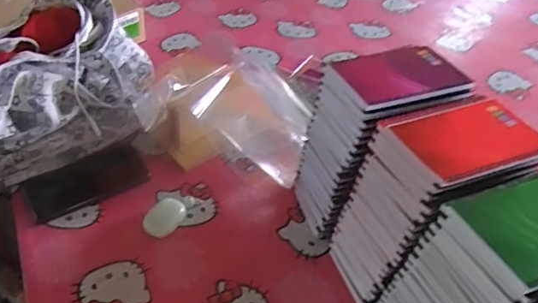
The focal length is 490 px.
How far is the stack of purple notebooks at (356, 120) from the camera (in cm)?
59.2
